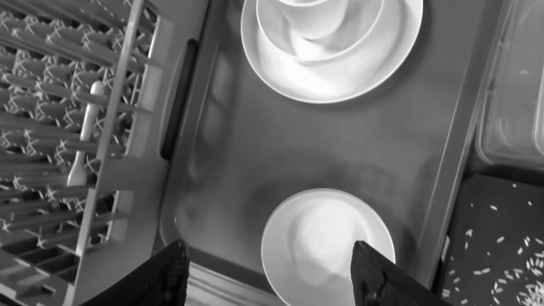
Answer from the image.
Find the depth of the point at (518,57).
Close to 25.8 cm.
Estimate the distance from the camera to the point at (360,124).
That's 29.3 cm.
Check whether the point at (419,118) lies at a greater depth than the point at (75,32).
no
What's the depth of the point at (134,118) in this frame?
28.6 cm, roughly.
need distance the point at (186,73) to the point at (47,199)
Roughly 26.7 cm in a straight line.
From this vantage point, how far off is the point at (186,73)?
It's about 33.2 cm away.
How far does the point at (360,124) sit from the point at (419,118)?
That's roughly 5.7 cm.
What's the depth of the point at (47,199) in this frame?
Looks like 37.8 cm.
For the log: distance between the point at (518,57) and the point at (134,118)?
Roughly 38.1 cm.
